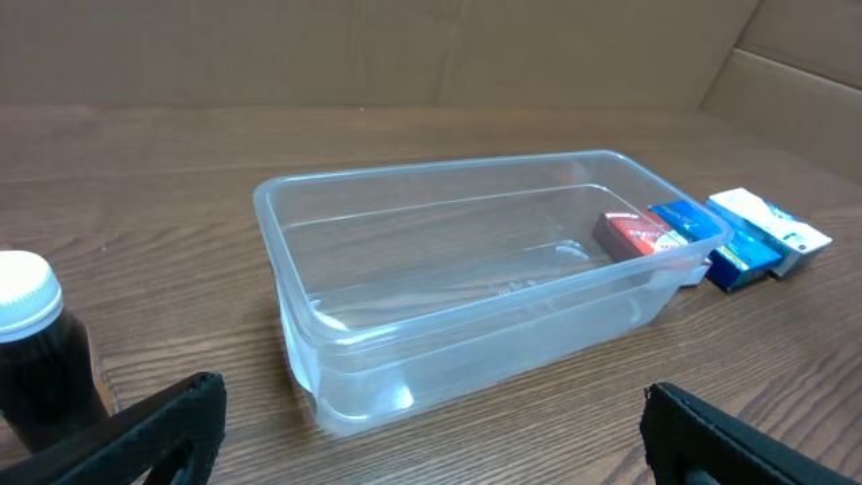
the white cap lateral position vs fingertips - Left 5.7 inches
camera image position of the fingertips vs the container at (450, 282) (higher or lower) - Lower
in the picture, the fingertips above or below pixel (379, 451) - Above
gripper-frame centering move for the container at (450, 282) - Right 0.6 inches; down 4.6 inches
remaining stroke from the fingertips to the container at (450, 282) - 9.6 inches
